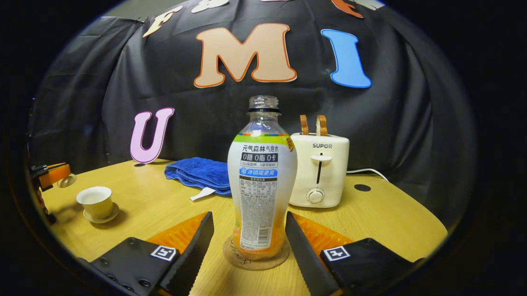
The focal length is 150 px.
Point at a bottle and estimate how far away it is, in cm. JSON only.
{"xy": [261, 159], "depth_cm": 11.0}
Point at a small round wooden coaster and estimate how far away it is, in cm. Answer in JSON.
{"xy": [242, 263], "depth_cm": 14.4}
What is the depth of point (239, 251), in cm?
14.8
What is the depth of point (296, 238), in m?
0.10
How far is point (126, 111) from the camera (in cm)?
62.4
